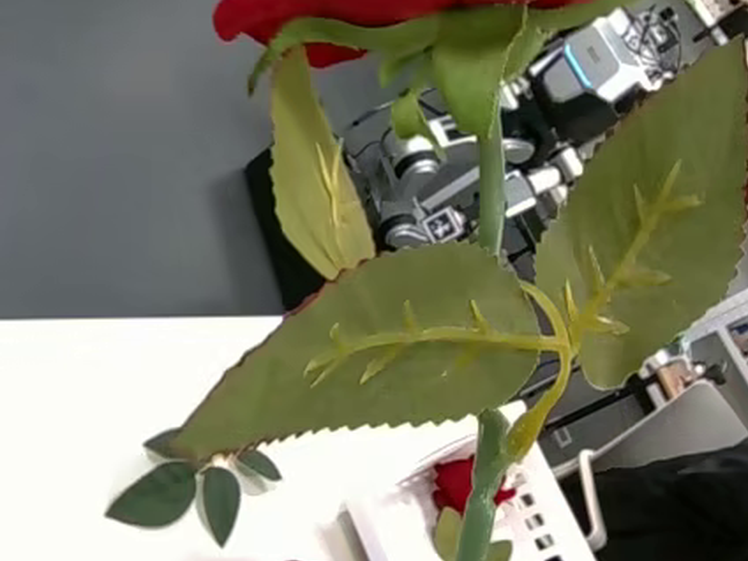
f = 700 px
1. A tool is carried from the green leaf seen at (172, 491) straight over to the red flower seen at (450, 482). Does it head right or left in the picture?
right
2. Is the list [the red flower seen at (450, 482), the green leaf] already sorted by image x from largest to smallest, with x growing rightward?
yes
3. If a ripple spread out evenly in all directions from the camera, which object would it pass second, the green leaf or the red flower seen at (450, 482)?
the red flower
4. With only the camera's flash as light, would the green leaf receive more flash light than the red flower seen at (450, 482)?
yes
